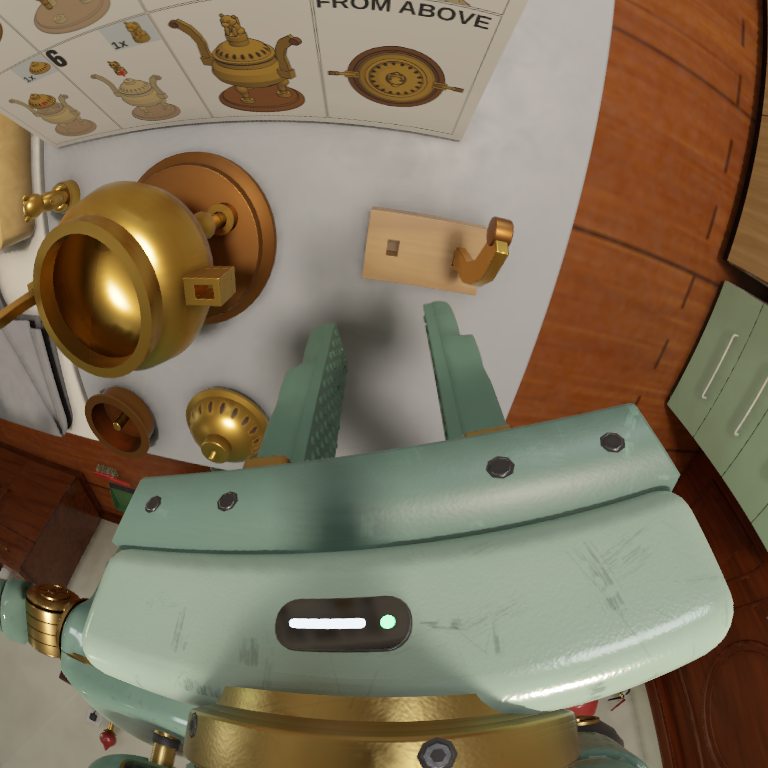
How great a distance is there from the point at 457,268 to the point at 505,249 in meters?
0.094

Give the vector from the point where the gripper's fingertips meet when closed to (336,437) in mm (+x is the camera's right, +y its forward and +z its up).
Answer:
(-15, -30, -38)

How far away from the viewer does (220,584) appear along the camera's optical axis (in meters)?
0.050

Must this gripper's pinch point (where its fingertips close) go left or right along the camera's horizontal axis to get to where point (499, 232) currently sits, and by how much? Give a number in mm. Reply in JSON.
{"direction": "right", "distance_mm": 64}

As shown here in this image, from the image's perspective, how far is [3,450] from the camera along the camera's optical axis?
1586 mm

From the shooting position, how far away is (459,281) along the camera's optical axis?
0.310 meters

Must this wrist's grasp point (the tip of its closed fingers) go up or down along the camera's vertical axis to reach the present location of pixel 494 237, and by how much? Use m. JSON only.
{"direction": "up", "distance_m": 0.060}

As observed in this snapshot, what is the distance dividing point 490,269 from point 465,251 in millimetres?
87

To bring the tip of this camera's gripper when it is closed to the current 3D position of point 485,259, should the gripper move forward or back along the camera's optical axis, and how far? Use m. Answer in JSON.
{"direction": "forward", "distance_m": 0.057}

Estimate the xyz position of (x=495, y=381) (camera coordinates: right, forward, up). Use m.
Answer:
(0.120, 0.394, 0.003)

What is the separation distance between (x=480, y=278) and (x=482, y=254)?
0.016m

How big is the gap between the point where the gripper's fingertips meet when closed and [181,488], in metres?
0.101

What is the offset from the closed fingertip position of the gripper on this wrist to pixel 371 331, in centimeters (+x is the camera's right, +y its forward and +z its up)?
(-1.2, 21.4, 3.1)

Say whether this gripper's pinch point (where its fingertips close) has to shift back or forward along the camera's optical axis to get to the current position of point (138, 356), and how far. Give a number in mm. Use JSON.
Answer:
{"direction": "forward", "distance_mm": 50}

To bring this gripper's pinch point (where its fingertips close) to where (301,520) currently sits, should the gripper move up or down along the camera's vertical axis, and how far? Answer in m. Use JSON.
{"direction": "down", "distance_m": 0.043}

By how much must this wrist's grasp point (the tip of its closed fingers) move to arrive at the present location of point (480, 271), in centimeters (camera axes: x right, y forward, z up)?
(5.9, 6.6, 4.8)

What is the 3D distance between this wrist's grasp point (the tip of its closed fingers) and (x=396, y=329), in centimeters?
21.5

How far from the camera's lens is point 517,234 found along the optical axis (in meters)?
0.306

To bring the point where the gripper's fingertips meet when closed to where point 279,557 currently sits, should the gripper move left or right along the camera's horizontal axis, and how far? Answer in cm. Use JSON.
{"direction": "left", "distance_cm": 1.7}

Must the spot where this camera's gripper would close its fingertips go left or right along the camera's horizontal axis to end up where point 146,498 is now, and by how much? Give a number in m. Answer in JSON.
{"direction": "left", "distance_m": 0.053}
